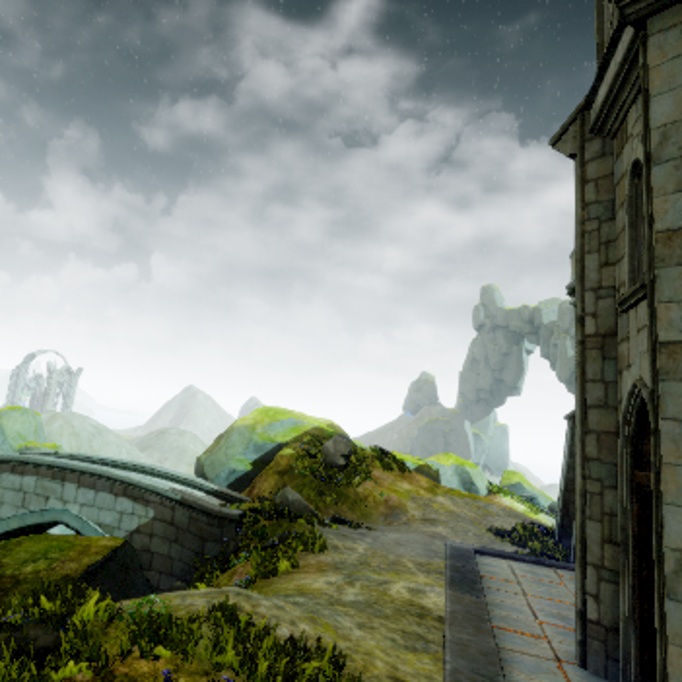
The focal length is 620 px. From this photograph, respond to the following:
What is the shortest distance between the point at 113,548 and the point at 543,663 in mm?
6710

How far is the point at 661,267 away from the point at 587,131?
505 centimetres

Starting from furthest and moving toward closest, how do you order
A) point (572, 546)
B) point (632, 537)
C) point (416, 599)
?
point (572, 546), point (416, 599), point (632, 537)

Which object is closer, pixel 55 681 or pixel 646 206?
pixel 55 681

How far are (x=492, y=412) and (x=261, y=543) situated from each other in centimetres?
6938

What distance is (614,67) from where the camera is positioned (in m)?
9.69

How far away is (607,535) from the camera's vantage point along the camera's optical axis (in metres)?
10.4

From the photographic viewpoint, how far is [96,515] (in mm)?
19868

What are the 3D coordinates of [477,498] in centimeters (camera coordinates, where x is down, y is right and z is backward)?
(621, 523, -2836)

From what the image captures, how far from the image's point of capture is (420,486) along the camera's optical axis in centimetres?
2664

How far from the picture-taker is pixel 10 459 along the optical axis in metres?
20.4

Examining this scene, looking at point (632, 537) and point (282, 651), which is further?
point (632, 537)

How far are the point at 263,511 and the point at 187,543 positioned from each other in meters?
2.47

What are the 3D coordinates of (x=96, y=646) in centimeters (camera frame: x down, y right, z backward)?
(327, -272, -692)

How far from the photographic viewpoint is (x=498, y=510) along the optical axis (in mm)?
27934

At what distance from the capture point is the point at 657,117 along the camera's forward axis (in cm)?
756

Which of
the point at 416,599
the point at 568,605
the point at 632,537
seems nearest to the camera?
the point at 632,537

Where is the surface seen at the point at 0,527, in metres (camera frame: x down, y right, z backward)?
(6.22, -11.50, -20.26)

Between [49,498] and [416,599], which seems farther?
[49,498]

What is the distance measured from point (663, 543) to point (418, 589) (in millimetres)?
7995

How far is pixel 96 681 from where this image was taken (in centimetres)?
665

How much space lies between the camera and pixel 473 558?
1751 centimetres

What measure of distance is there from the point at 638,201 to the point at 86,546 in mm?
10374
